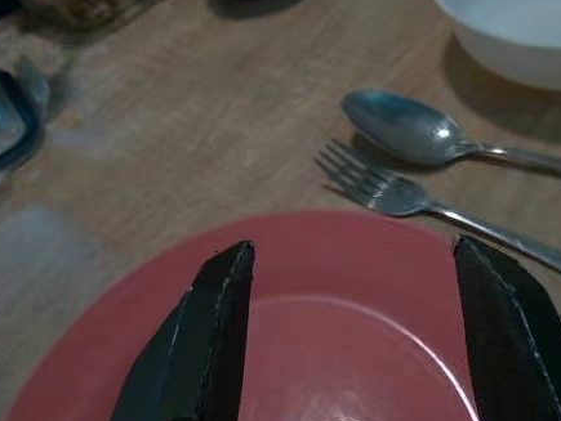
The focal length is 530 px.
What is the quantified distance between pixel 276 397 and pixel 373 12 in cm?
28.0

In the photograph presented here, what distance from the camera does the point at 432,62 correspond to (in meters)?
0.32

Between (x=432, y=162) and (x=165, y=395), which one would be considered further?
(x=432, y=162)

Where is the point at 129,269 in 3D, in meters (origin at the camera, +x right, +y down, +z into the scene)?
(-0.073, 0.029, 0.263)

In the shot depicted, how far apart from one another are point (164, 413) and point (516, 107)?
26.5 centimetres

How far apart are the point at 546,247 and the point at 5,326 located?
247 millimetres

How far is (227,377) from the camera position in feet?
0.28

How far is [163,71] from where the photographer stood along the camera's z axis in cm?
38.1

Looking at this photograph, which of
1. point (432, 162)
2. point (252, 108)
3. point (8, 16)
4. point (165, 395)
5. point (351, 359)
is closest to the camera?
point (165, 395)

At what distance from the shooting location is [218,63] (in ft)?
1.21

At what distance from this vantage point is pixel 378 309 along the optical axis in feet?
0.68

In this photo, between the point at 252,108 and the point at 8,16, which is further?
the point at 8,16

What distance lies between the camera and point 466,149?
0.26 m

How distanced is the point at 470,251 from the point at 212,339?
0.172 ft

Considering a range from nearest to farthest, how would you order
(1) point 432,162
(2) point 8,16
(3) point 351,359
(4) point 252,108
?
(3) point 351,359 < (1) point 432,162 < (4) point 252,108 < (2) point 8,16

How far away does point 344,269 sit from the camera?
0.22 metres

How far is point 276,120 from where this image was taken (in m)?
0.31

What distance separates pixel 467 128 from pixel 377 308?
122 millimetres

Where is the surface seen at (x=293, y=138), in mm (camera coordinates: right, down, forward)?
(8, -41, 299)

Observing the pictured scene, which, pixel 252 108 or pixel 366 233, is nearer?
pixel 366 233

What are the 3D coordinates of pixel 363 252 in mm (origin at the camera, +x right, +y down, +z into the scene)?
(35, 18, 221)

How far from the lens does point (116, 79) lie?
1.274ft
